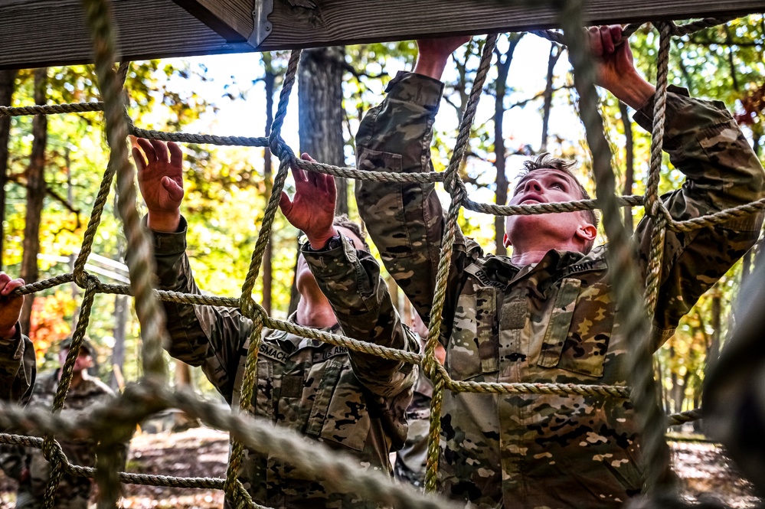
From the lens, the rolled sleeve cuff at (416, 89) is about 237 centimeters away.
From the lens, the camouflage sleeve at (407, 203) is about 238 centimeters away.
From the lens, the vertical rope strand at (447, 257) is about 209 centimeters away.
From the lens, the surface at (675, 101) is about 220 centimeters away.
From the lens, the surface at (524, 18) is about 200 centimeters away.
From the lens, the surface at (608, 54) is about 220 centimeters away.
